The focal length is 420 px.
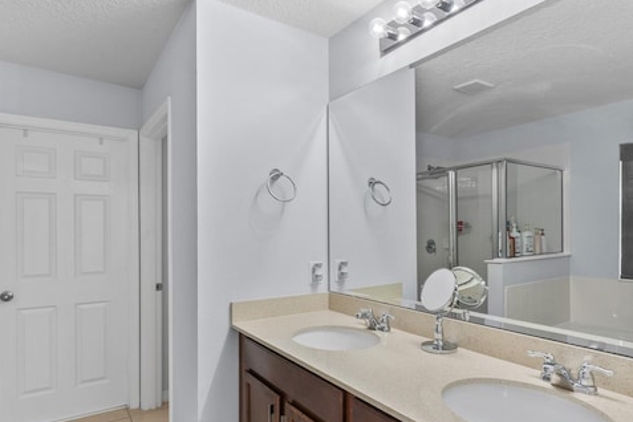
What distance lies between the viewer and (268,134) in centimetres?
214

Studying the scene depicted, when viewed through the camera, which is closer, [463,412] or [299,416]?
[463,412]

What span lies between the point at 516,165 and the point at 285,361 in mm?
1106

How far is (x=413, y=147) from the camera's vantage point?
6.05 feet

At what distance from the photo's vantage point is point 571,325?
1214mm

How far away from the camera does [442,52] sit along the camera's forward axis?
1.68m

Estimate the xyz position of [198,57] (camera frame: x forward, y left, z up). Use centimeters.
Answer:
(198, 52, 68)

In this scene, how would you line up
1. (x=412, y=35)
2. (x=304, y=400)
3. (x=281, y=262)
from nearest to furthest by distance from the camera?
1. (x=304, y=400)
2. (x=412, y=35)
3. (x=281, y=262)

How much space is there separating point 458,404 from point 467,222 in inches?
28.5

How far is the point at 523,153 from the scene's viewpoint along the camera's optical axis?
144 cm

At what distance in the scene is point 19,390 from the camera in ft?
9.22

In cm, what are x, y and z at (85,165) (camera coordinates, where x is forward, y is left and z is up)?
(306, 157, 30)

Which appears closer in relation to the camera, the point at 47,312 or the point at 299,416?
the point at 299,416

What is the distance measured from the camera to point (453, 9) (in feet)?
5.28

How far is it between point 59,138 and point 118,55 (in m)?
0.79

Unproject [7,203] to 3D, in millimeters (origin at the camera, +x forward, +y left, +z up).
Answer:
(2833, 1933, 36)

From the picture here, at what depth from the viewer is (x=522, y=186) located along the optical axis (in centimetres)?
143

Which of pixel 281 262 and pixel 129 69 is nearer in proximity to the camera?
pixel 281 262

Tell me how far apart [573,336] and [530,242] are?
0.34 meters

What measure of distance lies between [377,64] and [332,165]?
57 centimetres

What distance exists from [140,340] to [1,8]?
2.11 metres

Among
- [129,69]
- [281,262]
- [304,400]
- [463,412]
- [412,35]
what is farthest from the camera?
[129,69]

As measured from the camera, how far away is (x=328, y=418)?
129cm
